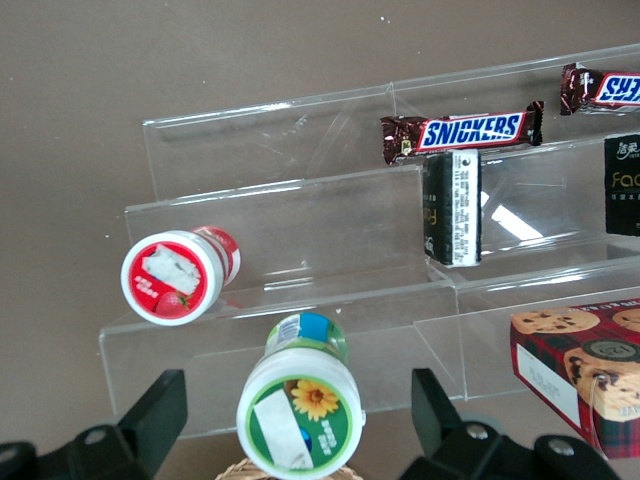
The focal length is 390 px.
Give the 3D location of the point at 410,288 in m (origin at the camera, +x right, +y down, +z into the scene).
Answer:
(0.056, 0.031, 0.250)

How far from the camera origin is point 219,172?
38.3 centimetres

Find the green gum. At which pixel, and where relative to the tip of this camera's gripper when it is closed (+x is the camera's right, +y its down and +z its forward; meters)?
[300, 410], offset (0.000, 0.018, 0.007)

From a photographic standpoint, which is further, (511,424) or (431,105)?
(511,424)

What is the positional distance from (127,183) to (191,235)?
204 millimetres

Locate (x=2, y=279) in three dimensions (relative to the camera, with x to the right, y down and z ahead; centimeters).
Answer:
(-33.0, 4.0, 39.1)

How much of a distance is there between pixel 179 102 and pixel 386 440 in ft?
1.341

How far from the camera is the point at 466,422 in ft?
0.325

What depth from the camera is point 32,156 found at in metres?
0.379

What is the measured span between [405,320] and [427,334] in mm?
18

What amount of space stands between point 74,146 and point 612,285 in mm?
472

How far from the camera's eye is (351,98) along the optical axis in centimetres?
37.7

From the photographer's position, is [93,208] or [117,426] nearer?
[117,426]

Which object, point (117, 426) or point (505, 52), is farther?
point (505, 52)

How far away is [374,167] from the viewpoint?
0.385 m

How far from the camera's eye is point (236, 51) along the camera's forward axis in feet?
1.219

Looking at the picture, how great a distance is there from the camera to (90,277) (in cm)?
39.1

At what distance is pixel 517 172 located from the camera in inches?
14.54
